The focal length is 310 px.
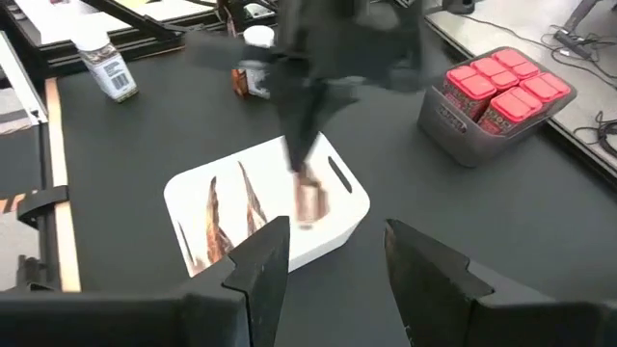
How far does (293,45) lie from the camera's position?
0.217 metres

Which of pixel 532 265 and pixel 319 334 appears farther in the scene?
pixel 532 265

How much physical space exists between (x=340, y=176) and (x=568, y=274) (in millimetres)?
308

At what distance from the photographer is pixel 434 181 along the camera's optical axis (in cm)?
45.5

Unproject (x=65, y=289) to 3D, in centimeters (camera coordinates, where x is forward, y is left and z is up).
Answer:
(34.8, 27.7, -12.9)

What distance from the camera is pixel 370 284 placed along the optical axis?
1.205 feet

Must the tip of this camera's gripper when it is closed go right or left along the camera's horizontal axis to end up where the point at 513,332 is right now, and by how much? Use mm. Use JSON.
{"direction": "right", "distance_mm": 22}

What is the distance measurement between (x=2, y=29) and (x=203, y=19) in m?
0.314

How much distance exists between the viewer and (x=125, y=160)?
45.1cm

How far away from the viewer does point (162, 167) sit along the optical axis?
0.447 m

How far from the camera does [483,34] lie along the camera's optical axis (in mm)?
2239

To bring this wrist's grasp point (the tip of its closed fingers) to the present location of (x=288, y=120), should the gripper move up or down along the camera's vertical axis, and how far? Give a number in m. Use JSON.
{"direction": "up", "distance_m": 0.063}

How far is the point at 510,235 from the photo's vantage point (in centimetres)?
41.1

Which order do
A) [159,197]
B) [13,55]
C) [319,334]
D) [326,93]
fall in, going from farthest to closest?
1. [13,55]
2. [159,197]
3. [319,334]
4. [326,93]

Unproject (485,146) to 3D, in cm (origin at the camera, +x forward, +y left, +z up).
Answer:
(42.3, -24.0, 3.8)

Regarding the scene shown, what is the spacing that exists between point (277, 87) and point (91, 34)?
0.384 m

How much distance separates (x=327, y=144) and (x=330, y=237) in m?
0.113

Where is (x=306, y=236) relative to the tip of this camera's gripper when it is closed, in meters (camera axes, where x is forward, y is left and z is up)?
(0.279, 0.015, -0.058)

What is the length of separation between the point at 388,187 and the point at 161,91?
41.2 cm

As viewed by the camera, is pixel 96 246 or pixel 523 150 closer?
pixel 96 246

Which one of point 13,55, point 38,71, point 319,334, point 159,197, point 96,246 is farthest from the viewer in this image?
point 38,71

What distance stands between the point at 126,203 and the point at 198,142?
0.131 meters

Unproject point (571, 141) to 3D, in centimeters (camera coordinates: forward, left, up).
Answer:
(48.7, -41.3, 5.4)

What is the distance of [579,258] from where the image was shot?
0.397 metres

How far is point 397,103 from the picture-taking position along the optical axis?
544 millimetres

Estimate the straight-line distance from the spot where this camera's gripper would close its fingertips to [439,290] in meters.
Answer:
0.044

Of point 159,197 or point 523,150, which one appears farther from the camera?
point 523,150
